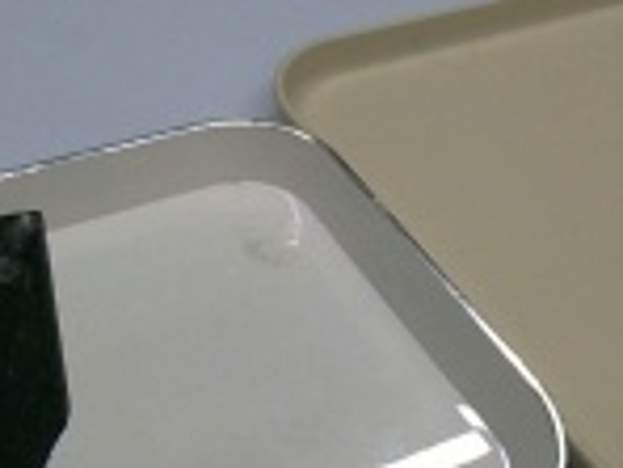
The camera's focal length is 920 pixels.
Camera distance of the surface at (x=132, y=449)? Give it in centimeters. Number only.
21.0
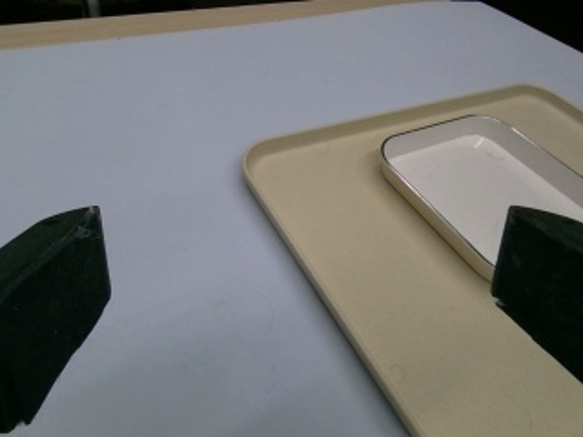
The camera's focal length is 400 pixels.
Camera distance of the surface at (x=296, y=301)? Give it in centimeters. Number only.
23.4
